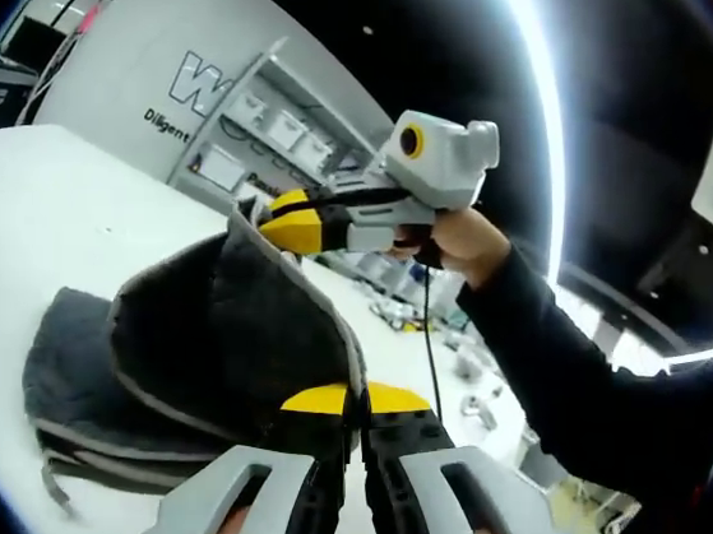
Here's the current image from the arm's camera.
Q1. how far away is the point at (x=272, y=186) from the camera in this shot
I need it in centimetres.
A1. Estimated at 276.3 centimetres.

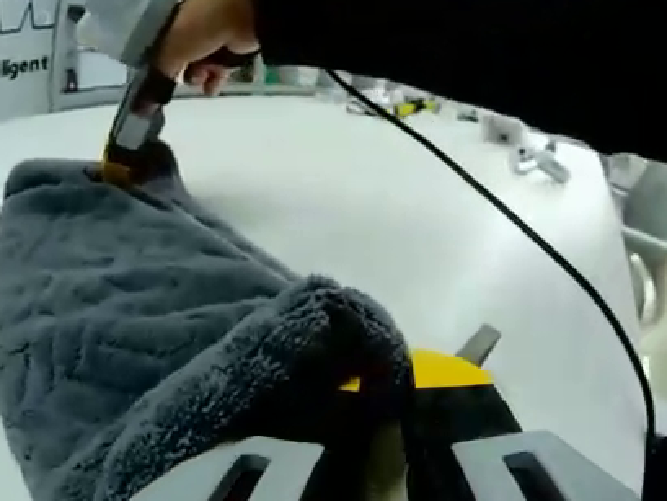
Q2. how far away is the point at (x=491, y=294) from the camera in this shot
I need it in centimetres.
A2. Estimated at 21.2 centimetres.

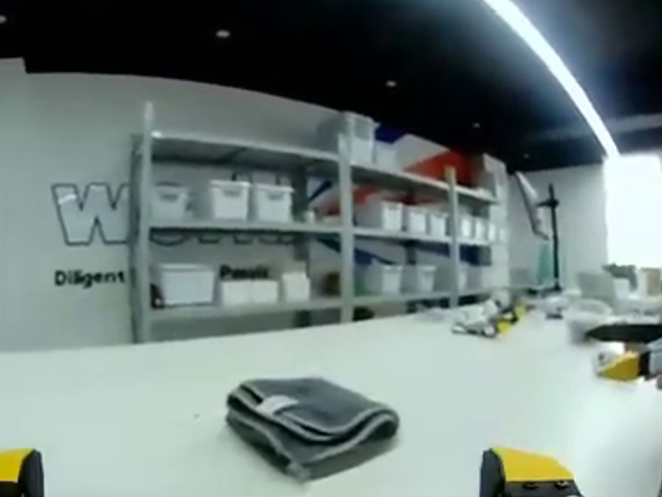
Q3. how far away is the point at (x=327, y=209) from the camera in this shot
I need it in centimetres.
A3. Estimated at 355.2 centimetres.

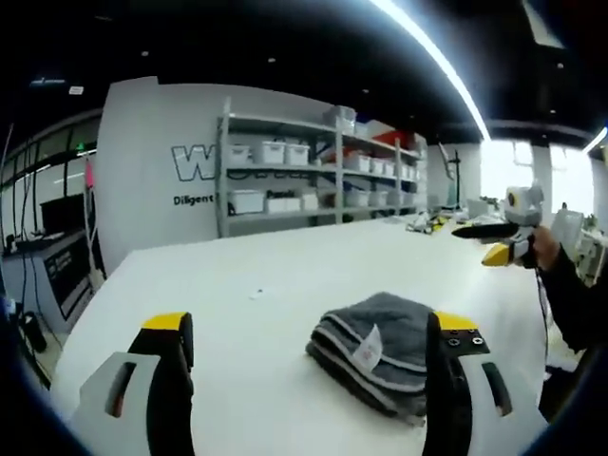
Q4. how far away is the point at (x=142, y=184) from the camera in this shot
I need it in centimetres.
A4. Estimated at 178.9 centimetres.

